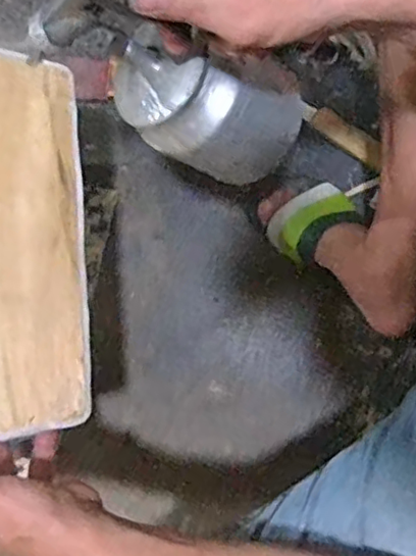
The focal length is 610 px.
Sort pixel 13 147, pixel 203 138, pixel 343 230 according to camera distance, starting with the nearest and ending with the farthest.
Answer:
pixel 203 138, pixel 13 147, pixel 343 230

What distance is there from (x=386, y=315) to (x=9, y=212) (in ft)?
1.29

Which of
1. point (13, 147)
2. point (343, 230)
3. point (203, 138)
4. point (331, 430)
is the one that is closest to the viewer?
point (203, 138)

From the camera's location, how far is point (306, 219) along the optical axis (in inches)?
27.73

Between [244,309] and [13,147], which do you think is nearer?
[13,147]

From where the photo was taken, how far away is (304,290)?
75.0 cm

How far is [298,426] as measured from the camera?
73.0 cm

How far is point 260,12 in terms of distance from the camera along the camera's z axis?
0.30m

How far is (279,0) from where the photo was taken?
0.30m

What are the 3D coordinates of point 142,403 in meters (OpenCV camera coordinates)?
(-0.075, 0.143, 0.742)

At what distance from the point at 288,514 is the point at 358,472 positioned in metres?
0.06

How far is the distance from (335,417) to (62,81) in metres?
0.47

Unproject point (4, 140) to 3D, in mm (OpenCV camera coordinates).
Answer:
(-164, -112, 497)

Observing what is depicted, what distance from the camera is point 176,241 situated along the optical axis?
0.75 m

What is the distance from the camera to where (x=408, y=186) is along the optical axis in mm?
568

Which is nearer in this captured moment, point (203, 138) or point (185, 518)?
point (203, 138)

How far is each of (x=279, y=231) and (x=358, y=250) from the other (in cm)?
13.1

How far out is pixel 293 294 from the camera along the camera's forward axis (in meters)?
0.75

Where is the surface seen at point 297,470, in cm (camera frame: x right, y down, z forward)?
(10.4, 21.7, 72.3)

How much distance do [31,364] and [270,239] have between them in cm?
35.4

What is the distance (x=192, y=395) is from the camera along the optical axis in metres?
0.74

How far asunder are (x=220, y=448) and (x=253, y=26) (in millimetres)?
536

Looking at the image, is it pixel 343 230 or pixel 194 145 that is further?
pixel 343 230
